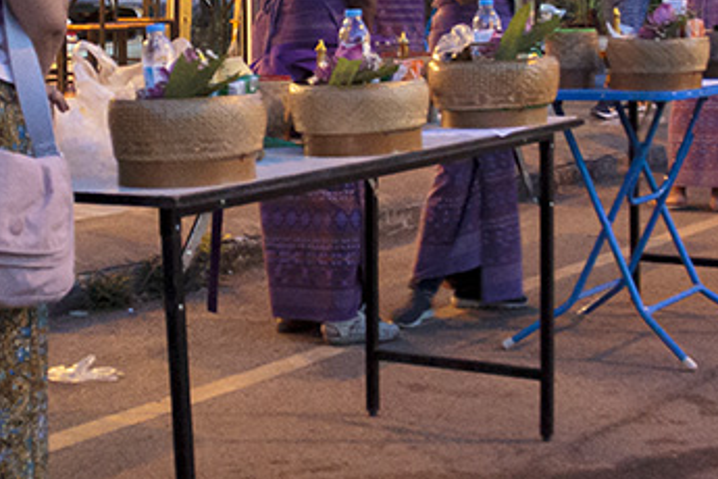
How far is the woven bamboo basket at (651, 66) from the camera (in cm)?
594.5
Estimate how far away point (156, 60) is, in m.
4.00
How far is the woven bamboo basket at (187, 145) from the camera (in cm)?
382.8
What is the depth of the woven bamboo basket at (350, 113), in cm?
444.5
